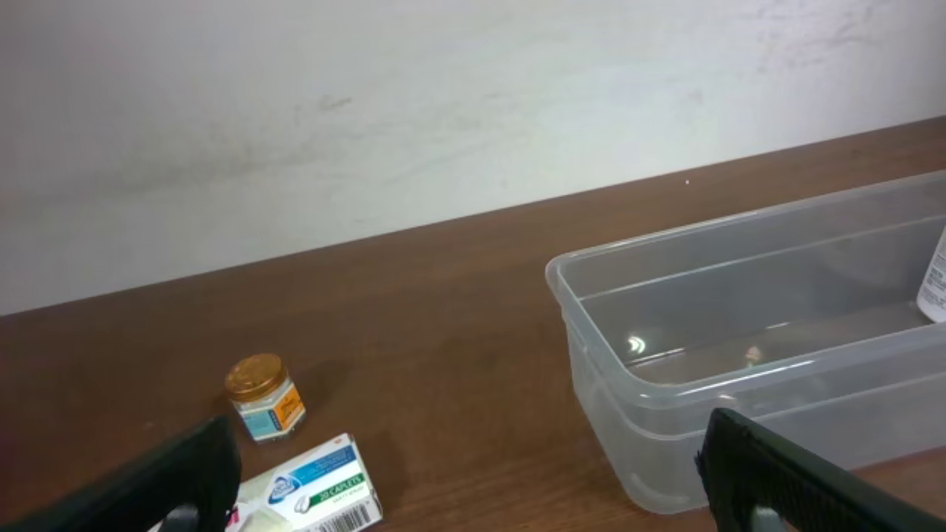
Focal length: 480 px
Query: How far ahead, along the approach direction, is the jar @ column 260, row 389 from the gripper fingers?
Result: 0.175 m forward.
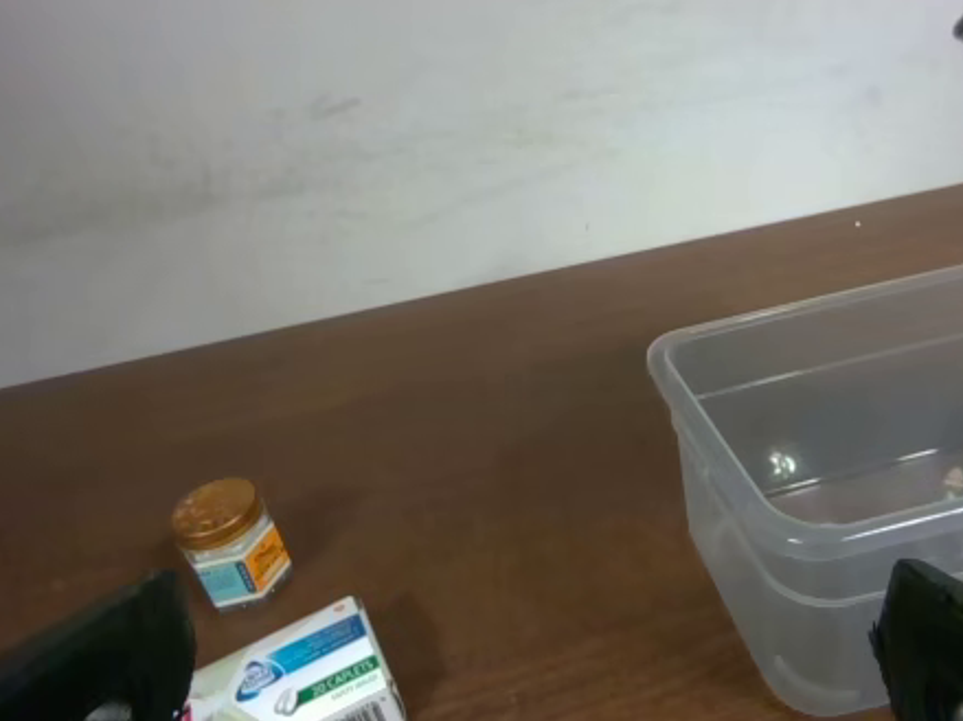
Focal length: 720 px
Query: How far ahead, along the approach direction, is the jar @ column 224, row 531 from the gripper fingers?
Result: 0.175 m forward.
